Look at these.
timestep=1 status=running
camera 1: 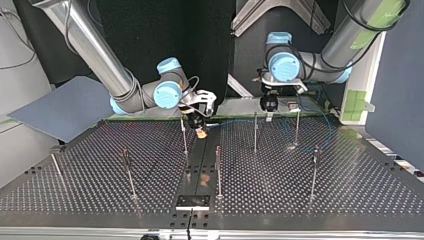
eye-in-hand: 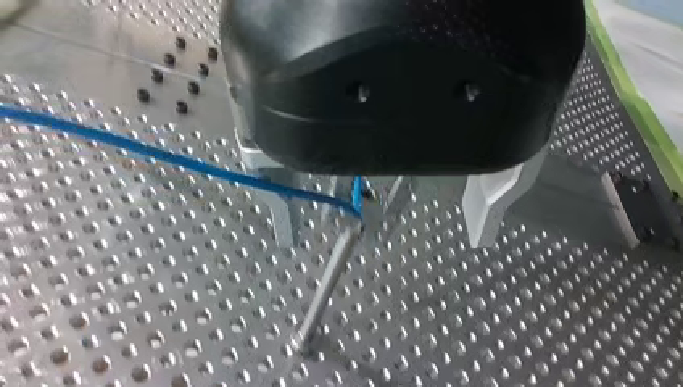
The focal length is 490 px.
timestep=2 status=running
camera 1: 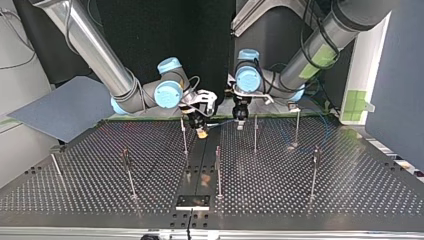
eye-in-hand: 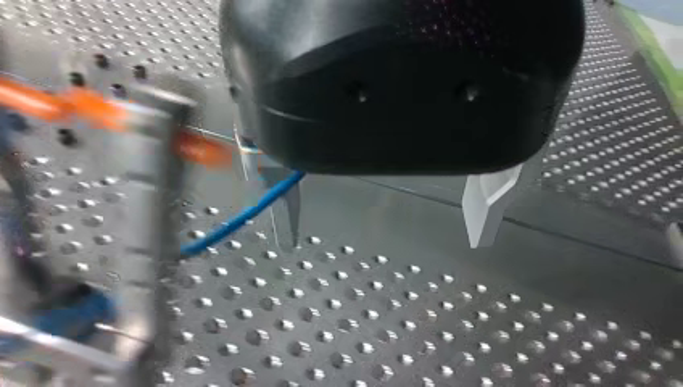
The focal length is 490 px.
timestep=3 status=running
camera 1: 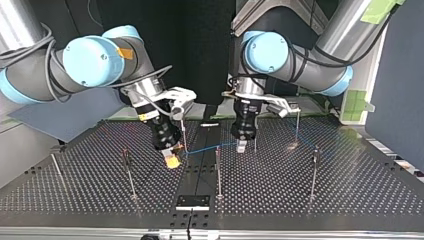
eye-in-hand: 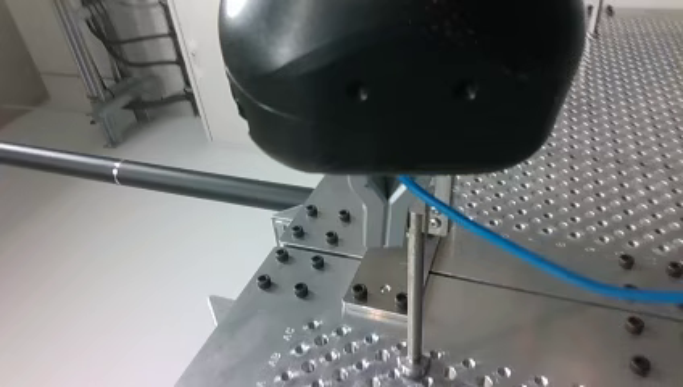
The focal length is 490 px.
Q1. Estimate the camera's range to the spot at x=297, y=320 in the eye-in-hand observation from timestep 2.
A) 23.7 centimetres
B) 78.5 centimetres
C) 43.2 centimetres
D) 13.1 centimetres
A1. A) 23.7 centimetres

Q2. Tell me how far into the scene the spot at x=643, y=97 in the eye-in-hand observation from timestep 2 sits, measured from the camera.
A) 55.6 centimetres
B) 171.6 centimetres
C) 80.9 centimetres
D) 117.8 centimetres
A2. A) 55.6 centimetres

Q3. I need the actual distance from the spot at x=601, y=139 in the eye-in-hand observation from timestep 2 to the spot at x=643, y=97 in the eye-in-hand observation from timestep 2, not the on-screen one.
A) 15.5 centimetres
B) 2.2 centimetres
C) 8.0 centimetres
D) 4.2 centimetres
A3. A) 15.5 centimetres

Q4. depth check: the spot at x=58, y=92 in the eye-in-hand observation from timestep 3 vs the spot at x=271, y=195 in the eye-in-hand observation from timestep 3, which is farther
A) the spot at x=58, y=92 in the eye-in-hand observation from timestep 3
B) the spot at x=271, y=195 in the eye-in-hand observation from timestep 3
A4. A) the spot at x=58, y=92 in the eye-in-hand observation from timestep 3

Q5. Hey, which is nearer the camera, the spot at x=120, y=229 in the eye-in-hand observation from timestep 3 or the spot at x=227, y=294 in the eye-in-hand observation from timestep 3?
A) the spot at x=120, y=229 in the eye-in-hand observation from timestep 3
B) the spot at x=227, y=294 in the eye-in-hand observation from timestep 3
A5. B) the spot at x=227, y=294 in the eye-in-hand observation from timestep 3

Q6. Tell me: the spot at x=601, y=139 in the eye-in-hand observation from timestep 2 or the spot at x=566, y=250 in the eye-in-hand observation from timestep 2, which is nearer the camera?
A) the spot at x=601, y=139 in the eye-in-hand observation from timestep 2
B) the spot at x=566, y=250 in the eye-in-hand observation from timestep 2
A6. B) the spot at x=566, y=250 in the eye-in-hand observation from timestep 2

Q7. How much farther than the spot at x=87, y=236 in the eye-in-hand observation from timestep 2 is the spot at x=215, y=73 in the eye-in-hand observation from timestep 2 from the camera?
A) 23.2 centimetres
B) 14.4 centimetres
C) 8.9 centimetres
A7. B) 14.4 centimetres

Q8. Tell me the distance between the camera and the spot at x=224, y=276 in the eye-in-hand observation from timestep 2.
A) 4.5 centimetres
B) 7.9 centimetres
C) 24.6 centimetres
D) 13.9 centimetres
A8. C) 24.6 centimetres

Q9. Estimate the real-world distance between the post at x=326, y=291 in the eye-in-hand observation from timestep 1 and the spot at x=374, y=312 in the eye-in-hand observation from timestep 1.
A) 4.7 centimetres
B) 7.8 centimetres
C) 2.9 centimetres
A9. B) 7.8 centimetres

